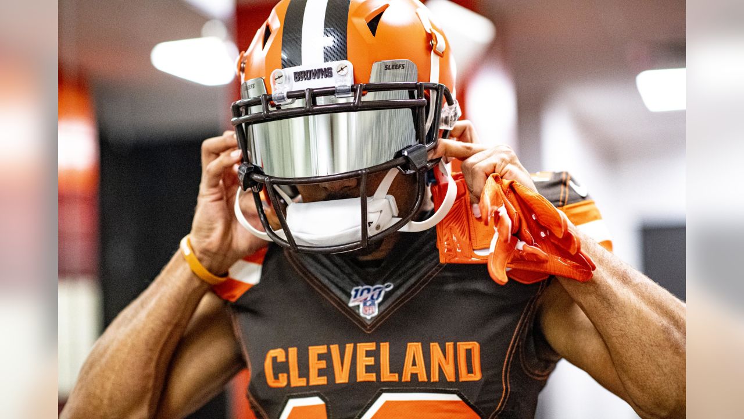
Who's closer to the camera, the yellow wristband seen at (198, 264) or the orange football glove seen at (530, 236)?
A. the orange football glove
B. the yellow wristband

A. the orange football glove

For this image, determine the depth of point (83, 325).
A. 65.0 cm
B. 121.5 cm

B. 121.5 cm

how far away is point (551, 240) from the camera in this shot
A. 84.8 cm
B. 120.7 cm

A. 84.8 cm

